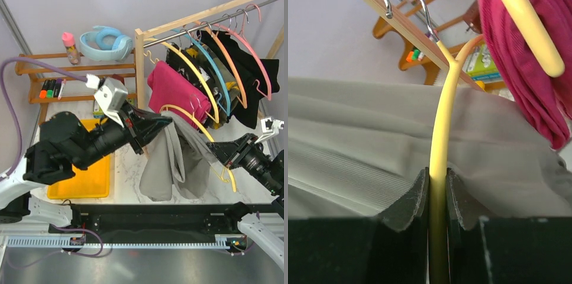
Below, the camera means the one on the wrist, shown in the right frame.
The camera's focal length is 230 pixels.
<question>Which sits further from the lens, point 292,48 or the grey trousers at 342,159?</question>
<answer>point 292,48</answer>
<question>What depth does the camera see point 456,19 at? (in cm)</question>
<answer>72.0</answer>
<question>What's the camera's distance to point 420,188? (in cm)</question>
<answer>11.0</answer>
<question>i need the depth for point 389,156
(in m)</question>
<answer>0.157</answer>
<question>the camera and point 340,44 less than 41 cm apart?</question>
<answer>No.</answer>
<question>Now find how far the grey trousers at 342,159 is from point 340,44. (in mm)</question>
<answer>799</answer>
